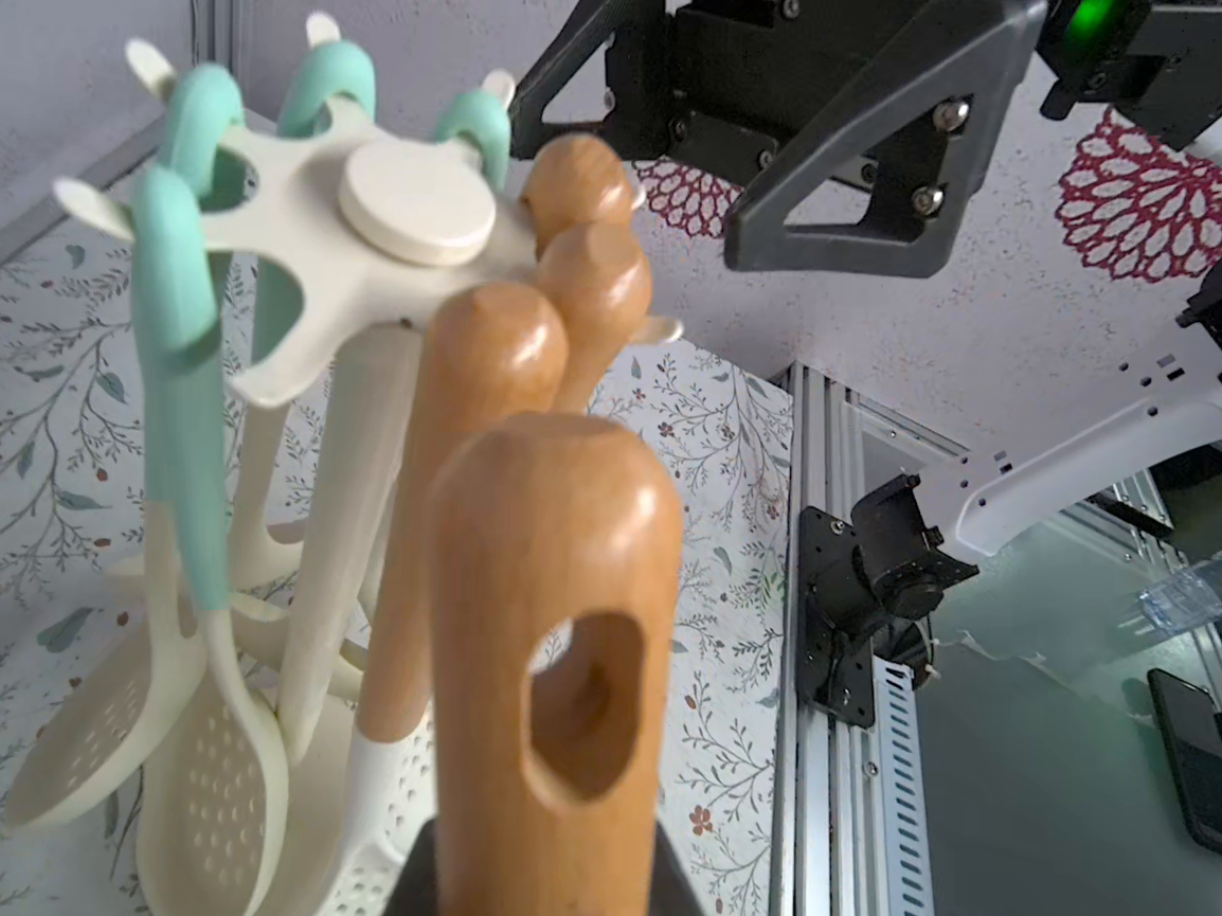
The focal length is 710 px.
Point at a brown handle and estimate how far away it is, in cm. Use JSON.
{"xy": [580, 185], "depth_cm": 12.5}
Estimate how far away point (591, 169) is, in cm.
12.6
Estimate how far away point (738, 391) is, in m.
0.76
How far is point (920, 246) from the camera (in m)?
0.19
